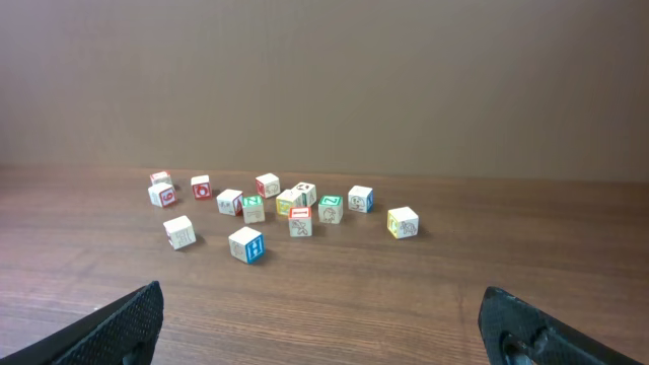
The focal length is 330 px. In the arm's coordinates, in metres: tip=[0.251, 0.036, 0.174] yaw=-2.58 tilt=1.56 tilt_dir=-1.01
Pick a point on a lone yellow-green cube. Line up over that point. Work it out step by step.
Lone yellow-green cube: at (403, 222)
Going straight down, the gripper lands: below the image
Gap right in the image ≈ 0.100 m
Gap up in the image ≈ 0.298 m
Image right, in the arm's axes = (cos(yaw), sin(yaw)) = (cos(-2.58), sin(-2.58)) = (-0.846, -0.533)
Image up, in the arm's axes = (-sin(yaw), cos(yaw)) = (0.533, -0.846)
Move = gap right × image right + gap up × image up = 0.100 × (-0.846, -0.533) + 0.298 × (0.533, -0.846) = (0.074, -0.305) m
New position = tip + move = (0.251, 0.036) + (0.074, -0.305) = (0.325, -0.269) m
Length of the move = √(0.074² + (-0.305)²) = 0.314 m
Lined up to begin with (within 0.02 m)? 0.314 ≥ 0.02, so no
